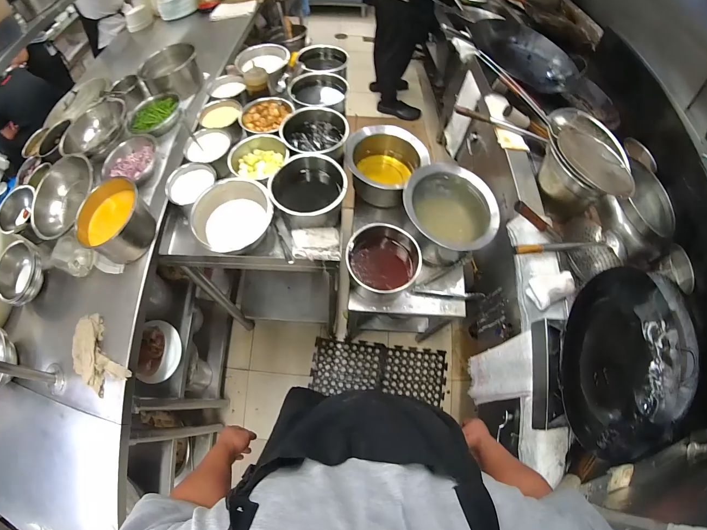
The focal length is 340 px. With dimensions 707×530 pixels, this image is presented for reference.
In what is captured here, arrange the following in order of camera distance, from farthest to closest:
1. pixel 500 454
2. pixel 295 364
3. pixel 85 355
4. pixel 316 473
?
pixel 295 364 → pixel 85 355 → pixel 500 454 → pixel 316 473

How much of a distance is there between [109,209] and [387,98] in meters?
1.785

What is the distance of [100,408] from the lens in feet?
1.633

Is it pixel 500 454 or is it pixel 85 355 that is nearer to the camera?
pixel 500 454

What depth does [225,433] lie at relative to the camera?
586 millimetres

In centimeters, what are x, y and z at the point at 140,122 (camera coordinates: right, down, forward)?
(-55.7, -39.8, 70.8)

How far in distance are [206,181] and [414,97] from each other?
5.673 ft

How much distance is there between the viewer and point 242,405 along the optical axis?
4.198 ft

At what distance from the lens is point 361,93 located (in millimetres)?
1984

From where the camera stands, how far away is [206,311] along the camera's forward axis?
1254 millimetres

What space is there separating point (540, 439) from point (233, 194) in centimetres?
84.9

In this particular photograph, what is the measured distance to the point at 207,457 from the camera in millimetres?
473

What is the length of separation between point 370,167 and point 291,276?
20.19 inches

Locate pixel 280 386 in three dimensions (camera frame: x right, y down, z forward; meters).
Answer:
(-0.298, 0.505, 1.307)

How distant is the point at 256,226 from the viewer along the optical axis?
2.121 ft

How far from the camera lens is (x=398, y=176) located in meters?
1.122

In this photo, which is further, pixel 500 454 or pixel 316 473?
pixel 500 454

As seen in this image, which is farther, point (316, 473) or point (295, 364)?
point (295, 364)

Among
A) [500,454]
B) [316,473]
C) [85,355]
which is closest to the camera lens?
[316,473]

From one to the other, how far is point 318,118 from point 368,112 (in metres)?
1.377

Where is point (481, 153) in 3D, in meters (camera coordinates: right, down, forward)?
(0.466, -0.401, 1.093)

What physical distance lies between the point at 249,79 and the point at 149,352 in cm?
78.5

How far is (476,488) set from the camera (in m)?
0.227
